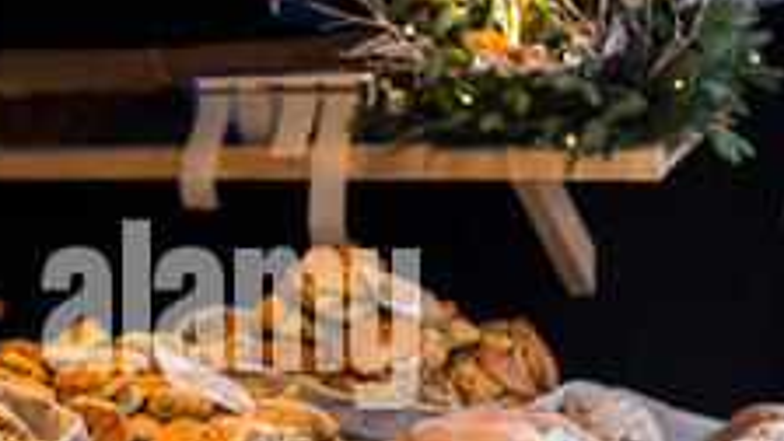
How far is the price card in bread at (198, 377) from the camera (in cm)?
272.3
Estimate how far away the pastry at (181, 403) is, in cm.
269.2
